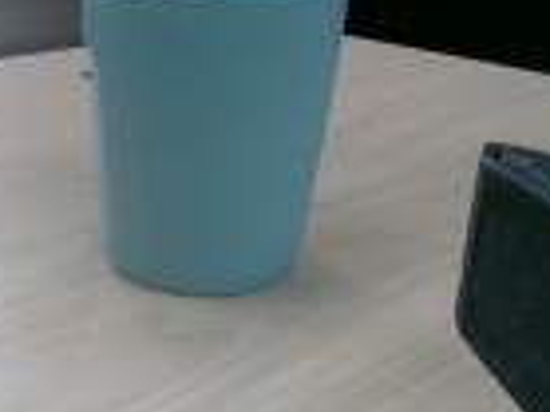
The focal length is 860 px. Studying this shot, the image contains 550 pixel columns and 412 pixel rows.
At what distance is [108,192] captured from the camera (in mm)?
287

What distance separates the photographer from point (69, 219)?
334mm

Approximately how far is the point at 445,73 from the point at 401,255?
1.039ft

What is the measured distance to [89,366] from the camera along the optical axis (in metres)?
0.24

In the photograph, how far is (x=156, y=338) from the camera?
0.855ft

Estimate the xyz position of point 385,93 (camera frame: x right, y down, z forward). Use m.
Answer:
(0.065, -0.071, 0.562)

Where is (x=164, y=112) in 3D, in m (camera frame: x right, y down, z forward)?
(-0.033, -0.028, 0.259)

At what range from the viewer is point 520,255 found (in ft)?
0.29

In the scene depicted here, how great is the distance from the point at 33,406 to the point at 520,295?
0.16m

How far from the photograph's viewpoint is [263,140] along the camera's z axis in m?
0.27

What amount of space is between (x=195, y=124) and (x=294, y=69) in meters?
0.03

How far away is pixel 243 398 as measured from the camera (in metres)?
0.24

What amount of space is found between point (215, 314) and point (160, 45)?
0.09 m

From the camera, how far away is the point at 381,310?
29.5 cm

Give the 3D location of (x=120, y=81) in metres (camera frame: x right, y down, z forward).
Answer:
(-0.047, -0.038, 0.260)

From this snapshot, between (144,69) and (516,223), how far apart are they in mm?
181

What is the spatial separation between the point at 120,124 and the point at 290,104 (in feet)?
0.17

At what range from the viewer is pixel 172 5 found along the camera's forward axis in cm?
24.4
